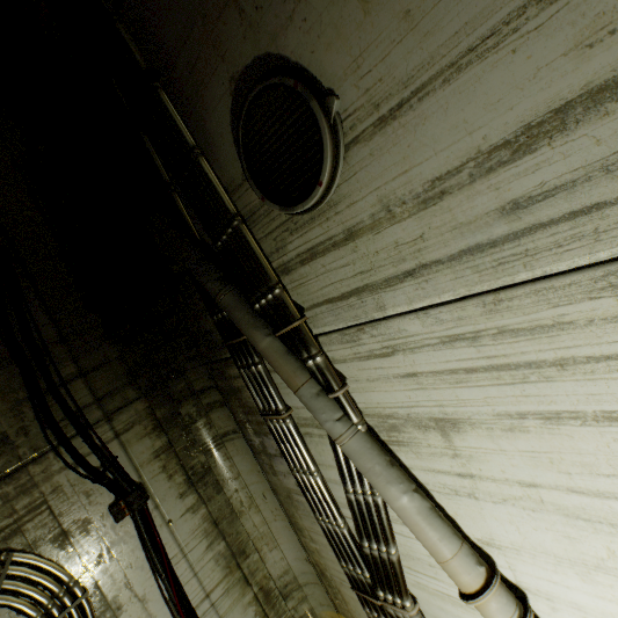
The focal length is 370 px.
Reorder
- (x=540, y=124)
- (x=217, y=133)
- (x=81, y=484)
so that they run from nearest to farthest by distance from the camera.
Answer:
1. (x=540, y=124)
2. (x=217, y=133)
3. (x=81, y=484)

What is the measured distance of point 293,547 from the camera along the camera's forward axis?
490cm

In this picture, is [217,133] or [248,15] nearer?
[248,15]

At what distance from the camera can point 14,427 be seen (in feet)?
11.6

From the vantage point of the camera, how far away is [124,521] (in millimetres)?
3962

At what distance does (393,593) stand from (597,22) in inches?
163

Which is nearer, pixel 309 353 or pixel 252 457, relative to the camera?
pixel 309 353

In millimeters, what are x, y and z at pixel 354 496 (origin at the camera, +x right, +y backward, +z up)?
(384, -3243, -1634)

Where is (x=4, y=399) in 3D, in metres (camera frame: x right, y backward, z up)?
(-3.06, -3.53, -0.91)

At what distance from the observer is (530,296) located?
1.77 m

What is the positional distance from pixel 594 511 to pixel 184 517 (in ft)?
13.3

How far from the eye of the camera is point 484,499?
246 cm

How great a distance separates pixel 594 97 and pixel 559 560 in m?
2.45

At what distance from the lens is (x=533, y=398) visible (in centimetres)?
196

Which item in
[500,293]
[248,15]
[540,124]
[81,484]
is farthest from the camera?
[81,484]

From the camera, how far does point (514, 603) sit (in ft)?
8.12

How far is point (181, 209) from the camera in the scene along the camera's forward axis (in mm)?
3297

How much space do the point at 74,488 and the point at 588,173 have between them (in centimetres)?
482

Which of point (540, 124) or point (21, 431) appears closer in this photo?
point (540, 124)

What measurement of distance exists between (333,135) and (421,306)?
1.07 m

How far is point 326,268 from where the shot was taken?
8.31 ft

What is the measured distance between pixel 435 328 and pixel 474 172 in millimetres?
861

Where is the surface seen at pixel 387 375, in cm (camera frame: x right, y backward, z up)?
(53, -257, -45)
